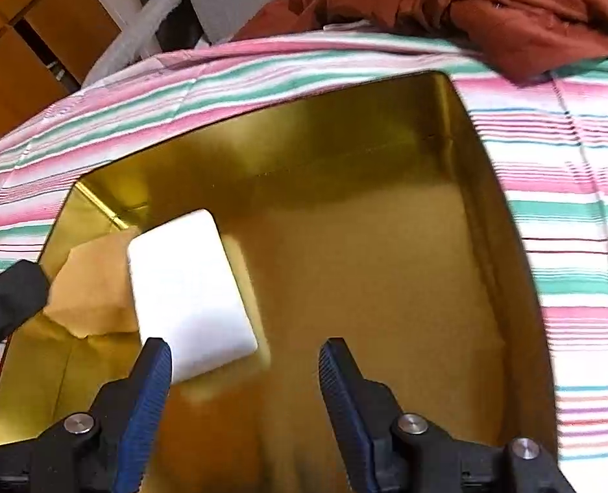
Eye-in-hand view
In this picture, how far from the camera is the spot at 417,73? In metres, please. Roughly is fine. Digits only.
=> 0.20
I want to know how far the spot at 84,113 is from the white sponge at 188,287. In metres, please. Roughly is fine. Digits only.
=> 0.42
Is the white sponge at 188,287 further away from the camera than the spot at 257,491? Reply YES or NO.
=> YES.
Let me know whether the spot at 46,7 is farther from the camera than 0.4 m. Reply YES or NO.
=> YES.
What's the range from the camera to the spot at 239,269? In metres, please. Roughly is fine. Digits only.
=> 0.24
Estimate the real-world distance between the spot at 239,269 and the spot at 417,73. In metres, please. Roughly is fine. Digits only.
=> 0.15
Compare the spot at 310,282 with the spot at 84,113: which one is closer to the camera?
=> spot at 310,282
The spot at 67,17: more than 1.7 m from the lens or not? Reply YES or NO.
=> NO.
